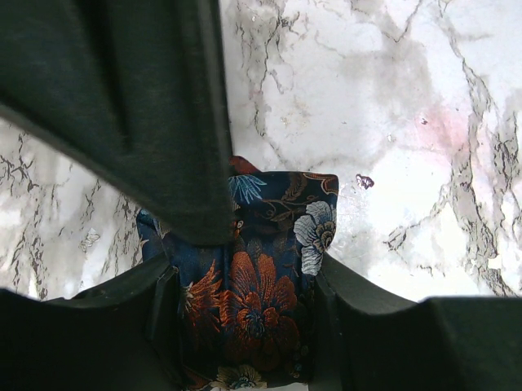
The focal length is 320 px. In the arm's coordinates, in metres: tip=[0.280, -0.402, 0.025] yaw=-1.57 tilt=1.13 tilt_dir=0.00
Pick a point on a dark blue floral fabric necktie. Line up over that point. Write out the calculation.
Dark blue floral fabric necktie: at (245, 311)
Where the gripper would land: (249, 239)
Gap right in the picture ≈ 0.001 m
Gap up in the picture ≈ -0.028 m
Picture right, in the arm's axes = (cos(yaw), sin(yaw)) = (cos(-1.57), sin(-1.57)) = (0.001, -1.000)
Picture up, in the arm's axes = (-sin(yaw), cos(yaw)) = (1.000, 0.001)
Move = gap right × picture right + gap up × picture up = 0.001 × (0.001, -1.000) + (-0.028) × (1.000, 0.001) = (-0.028, -0.001) m
Target = tip + move = (0.280, -0.402) + (-0.028, -0.001) = (0.252, -0.403) m
Length of the move = √((-0.028)² + (-0.001)²) = 0.028 m
Lined up to begin with (within 0.02 m)? 0.028 ≥ 0.02, so no
